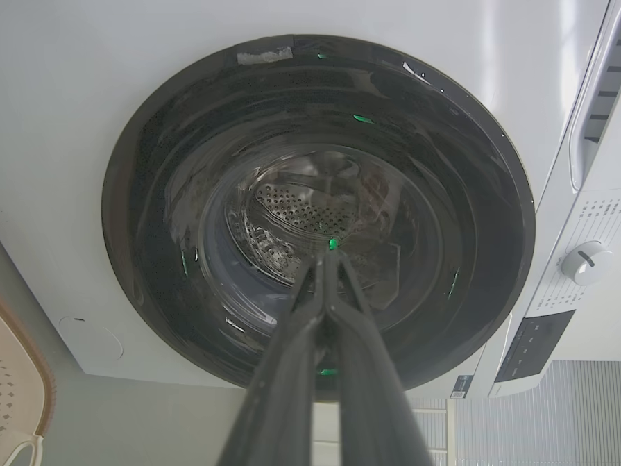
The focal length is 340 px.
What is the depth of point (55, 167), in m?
0.410
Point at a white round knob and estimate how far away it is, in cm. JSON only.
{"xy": [585, 262], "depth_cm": 43.9}
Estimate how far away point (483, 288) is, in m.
0.429
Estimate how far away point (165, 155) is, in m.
0.359
